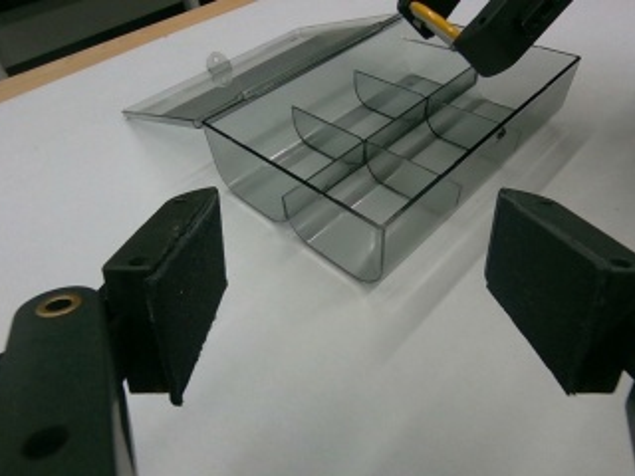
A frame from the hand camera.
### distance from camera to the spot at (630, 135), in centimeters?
About 26.4 centimeters.

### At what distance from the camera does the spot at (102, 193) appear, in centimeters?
About 26.8 centimeters.

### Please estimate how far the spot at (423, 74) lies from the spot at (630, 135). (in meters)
About 0.145 meters.

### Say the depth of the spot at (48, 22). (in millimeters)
About 1424 millimeters.

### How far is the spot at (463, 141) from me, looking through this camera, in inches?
About 10.2 inches.

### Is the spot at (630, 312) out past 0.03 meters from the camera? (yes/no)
Yes.

